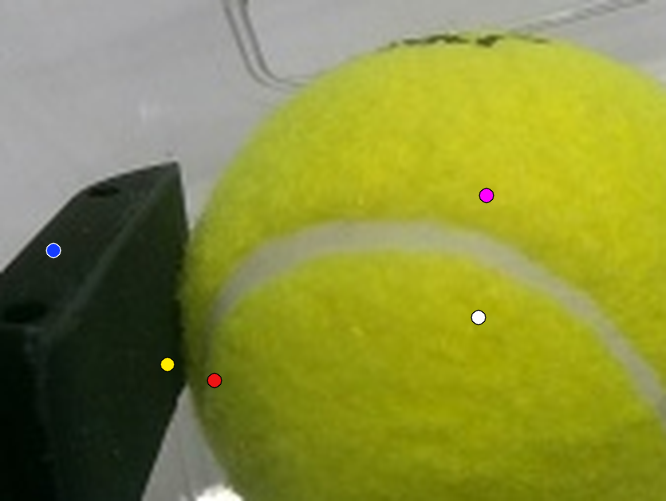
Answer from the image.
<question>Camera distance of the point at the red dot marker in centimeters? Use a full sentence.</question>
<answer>The point at the red dot marker appears at a camera distance of 7.8 cm.</answer>
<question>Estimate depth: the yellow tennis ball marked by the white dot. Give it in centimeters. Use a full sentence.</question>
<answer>Along the camera's viewing axis, the yellow tennis ball marked by the white dot is 6.4 cm out.</answer>
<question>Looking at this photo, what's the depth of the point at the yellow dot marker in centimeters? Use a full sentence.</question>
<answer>The estimated depth of the point at the yellow dot marker from the camera is 9.4 cm.</answer>
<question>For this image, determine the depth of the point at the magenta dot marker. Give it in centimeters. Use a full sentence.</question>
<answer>The camera is separated from the point at the magenta dot marker by 6.6 cm.</answer>
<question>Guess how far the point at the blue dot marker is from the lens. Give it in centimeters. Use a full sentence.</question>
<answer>The photo places the point at the blue dot marker at a depth of 8.5 cm.</answer>
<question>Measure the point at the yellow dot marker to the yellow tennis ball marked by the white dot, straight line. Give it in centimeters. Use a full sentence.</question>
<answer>Measured point to point, the point at the yellow dot marker and the yellow tennis ball marked by the white dot are 4.2 cm apart.</answer>
